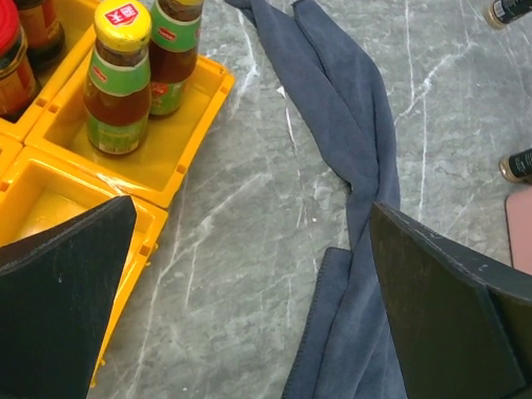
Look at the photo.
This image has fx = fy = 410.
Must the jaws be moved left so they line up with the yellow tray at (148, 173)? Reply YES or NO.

YES

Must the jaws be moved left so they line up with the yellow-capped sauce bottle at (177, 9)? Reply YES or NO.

YES

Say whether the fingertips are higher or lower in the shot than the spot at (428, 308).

higher

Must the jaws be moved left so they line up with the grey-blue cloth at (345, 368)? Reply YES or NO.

NO

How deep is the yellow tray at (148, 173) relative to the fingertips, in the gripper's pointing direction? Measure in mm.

166

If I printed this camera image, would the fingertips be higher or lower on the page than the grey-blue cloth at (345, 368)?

higher

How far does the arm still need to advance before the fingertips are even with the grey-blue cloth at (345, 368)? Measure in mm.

17

